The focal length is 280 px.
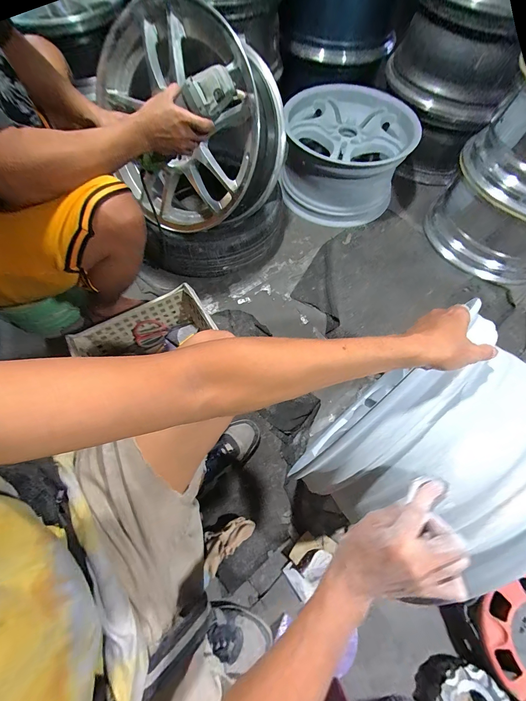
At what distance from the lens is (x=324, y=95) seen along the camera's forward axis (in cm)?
105.6

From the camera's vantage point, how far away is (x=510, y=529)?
0.305m

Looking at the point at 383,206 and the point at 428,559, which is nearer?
the point at 428,559

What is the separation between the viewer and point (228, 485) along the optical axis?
2.233ft

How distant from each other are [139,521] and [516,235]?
49.46 inches

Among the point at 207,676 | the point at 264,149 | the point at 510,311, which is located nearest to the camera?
the point at 207,676

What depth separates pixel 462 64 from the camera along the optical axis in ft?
3.188

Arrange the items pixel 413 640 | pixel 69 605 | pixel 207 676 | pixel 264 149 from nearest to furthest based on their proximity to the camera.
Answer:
pixel 69 605, pixel 207 676, pixel 413 640, pixel 264 149

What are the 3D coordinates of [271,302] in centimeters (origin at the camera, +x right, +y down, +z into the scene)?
(2.7, -15.4, 91.7)

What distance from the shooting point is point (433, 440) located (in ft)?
1.154

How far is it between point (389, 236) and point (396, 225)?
0.082 metres

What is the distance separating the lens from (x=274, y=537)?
63.5 centimetres

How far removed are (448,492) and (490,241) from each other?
0.989 m

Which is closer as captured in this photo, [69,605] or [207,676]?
[69,605]

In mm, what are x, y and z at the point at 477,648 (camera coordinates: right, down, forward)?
(408, 568, 541)

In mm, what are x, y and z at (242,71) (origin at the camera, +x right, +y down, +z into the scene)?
(-45, -618, 629)

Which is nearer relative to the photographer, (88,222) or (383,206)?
(88,222)

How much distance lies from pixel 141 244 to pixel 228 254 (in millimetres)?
370

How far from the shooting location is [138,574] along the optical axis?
0.349m

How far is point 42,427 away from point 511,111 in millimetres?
1214

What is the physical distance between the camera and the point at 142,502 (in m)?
0.366

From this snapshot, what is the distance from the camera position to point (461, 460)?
331 millimetres

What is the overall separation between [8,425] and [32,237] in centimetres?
46.0
